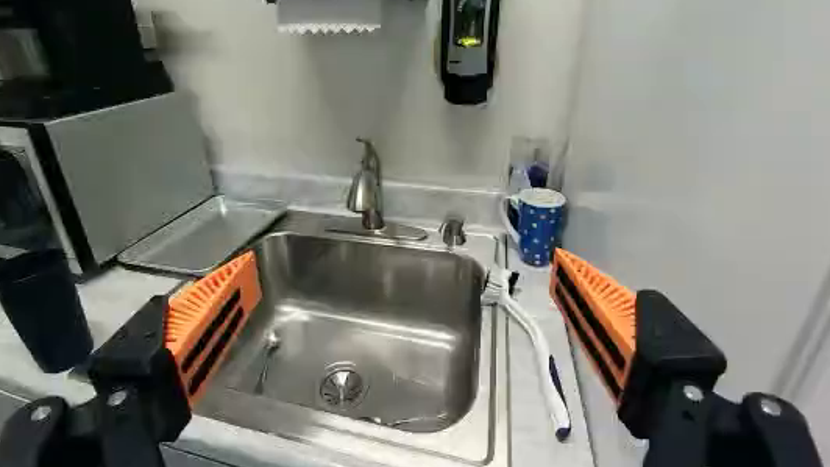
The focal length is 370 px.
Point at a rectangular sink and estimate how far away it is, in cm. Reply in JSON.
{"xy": [370, 317], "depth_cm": 89.9}
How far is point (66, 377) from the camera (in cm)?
54.9
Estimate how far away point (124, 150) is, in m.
0.780
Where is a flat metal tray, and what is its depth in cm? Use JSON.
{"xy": [206, 233], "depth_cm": 90.8}
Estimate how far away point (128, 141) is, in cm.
78.8
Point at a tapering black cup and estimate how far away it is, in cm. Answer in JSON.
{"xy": [41, 311], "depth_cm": 51.6}
